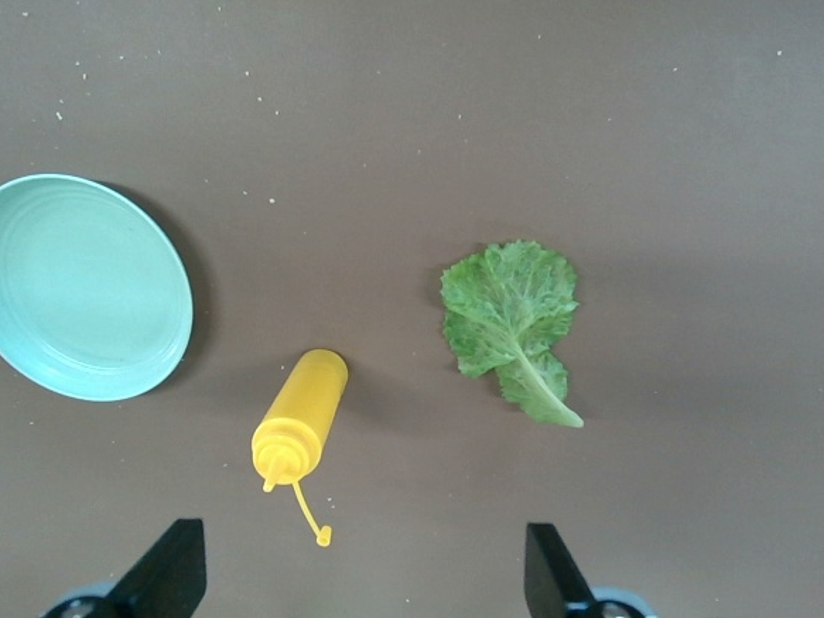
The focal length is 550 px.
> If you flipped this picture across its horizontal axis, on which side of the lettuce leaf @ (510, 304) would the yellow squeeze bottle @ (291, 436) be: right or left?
Left.
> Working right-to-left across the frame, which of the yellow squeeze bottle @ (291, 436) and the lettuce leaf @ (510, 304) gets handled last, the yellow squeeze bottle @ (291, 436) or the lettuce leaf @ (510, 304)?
The yellow squeeze bottle.
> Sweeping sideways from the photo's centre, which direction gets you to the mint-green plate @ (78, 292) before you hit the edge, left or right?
Left.
